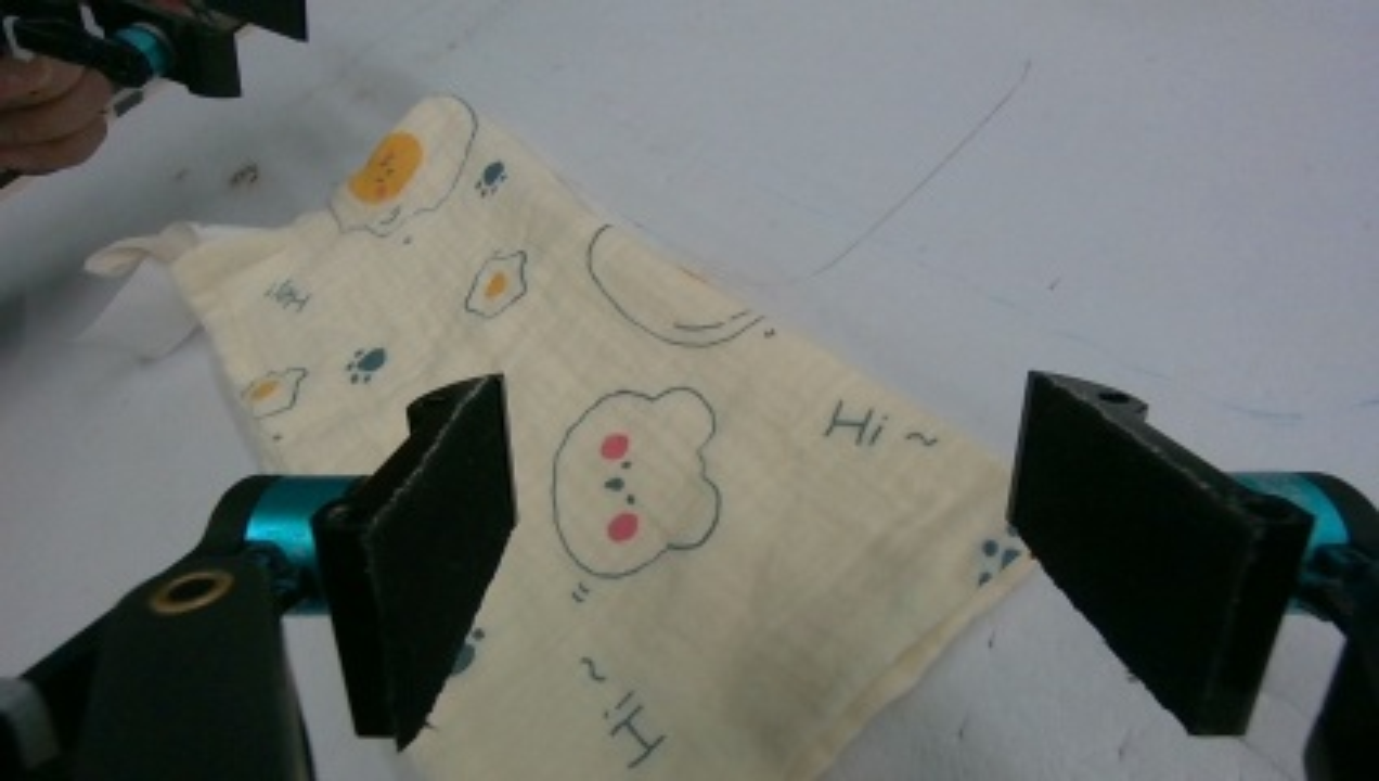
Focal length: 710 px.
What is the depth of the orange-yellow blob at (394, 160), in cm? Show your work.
True size: about 3.4 cm
Edge pixels: (364, 199), (413, 138)
Size in the image = sqrt((413 - 364)^2 + (199 - 138)^2) = 78 px
Distance from the camera = focal length * true size / size in the image = 710 * 3.4 / 78 = 30.9 cm
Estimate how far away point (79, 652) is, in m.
0.064
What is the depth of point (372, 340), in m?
0.259
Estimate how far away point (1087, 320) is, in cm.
18.4
